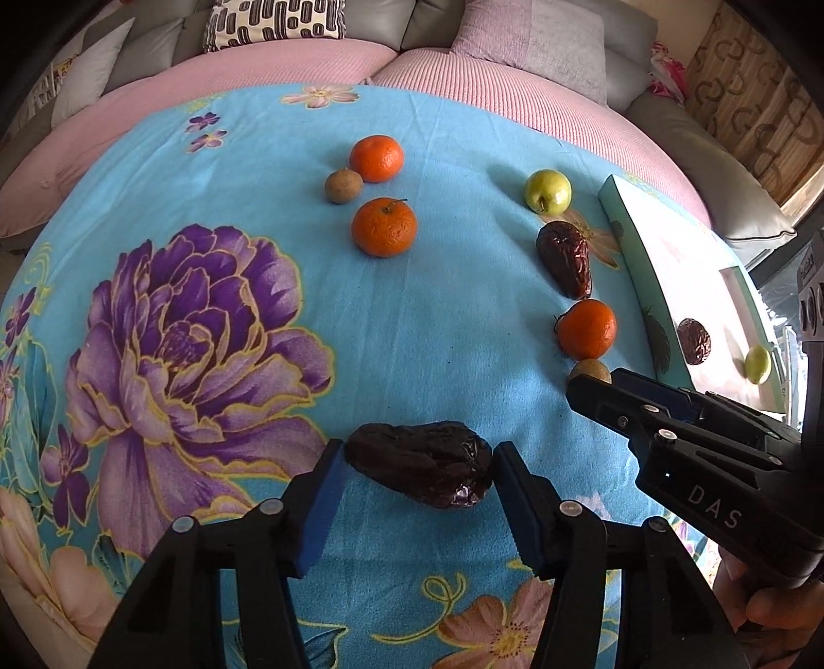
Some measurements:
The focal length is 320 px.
<question>To move the view from the orange near x=384, y=226 over to the green apple near x=547, y=191, should the camera pan left or right?</question>
<answer>Right.</answer>
<question>Between saying the green apple near x=547, y=191 is on the photo's right and saying it is on the photo's left, which is the mistake, the first or the second?</question>
<answer>The second.</answer>
<question>If a portrait-mode effect kept the foreground crisp and blurred the background, which of the large dark wrinkled date near x=439, y=465 or the green apple near x=547, y=191 would end up sharper?</question>
<answer>The large dark wrinkled date.</answer>
<question>Subtracting the camera distance of the orange near x=384, y=226 from that of the large dark wrinkled date near x=439, y=465, is the result positive or negative?</question>
<answer>Negative.</answer>
